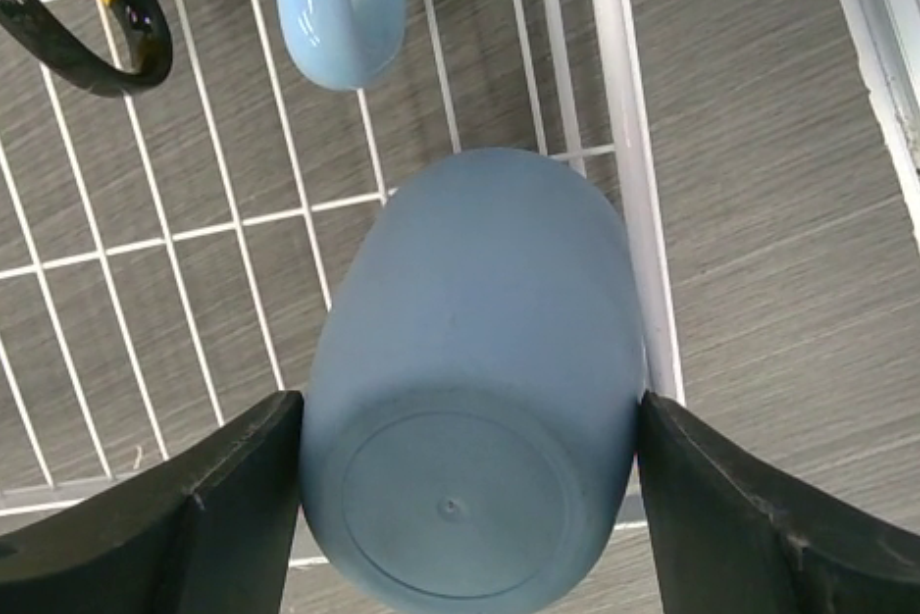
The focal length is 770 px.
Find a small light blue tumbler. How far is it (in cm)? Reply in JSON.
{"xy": [463, 391], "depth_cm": 11.7}
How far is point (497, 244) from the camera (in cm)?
14.4
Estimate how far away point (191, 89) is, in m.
0.294
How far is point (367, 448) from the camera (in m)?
0.122
